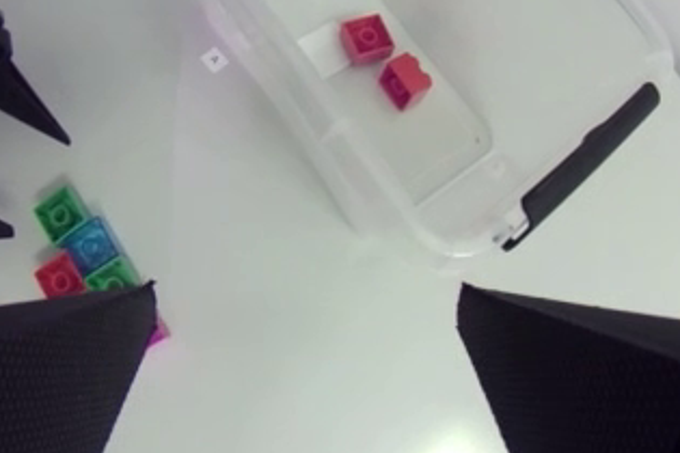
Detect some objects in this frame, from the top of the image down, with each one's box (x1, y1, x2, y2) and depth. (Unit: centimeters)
1. red toy brick: [341, 15, 395, 65]; 36.7 cm
2. red toy brick: [380, 54, 432, 110]; 34.2 cm
3. green toy brick: [35, 186, 89, 244]; 31.7 cm
4. blue toy brick: [60, 218, 119, 278]; 31.2 cm
5. red toy brick: [35, 252, 86, 298]; 30.2 cm
6. green toy brick: [86, 257, 140, 291]; 31.1 cm

